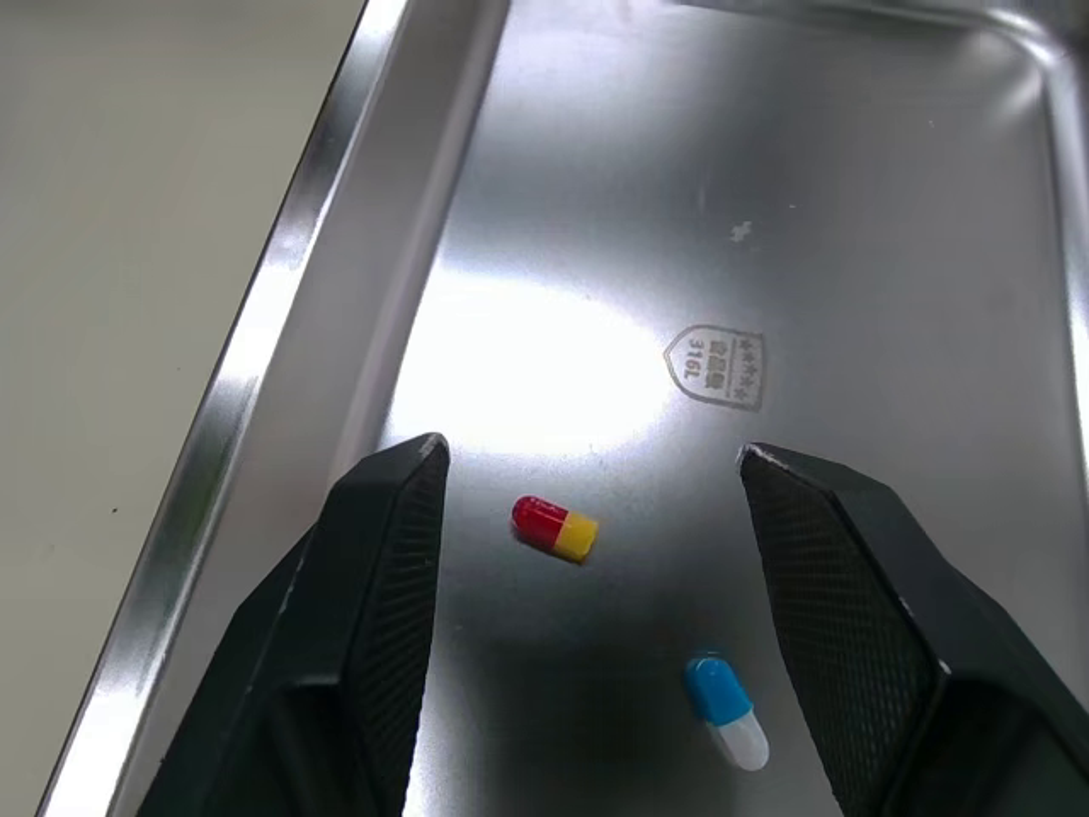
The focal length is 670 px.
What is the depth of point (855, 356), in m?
0.159
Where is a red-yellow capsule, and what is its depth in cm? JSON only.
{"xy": [555, 528], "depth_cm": 13.6}
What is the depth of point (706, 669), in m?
0.128
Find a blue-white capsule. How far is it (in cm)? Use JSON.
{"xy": [724, 715], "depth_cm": 12.6}
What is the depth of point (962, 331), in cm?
16.3
